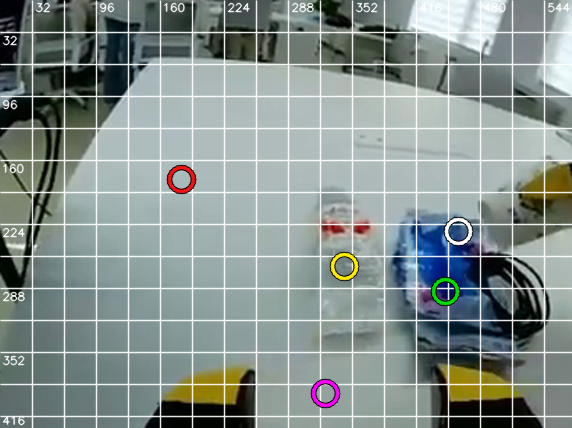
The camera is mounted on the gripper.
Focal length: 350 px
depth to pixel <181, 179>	0.436m
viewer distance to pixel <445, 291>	0.293m
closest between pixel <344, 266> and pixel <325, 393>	pixel <325, 393>
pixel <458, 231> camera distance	0.360m
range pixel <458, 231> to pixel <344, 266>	0.161m
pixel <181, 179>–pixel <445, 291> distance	0.334m
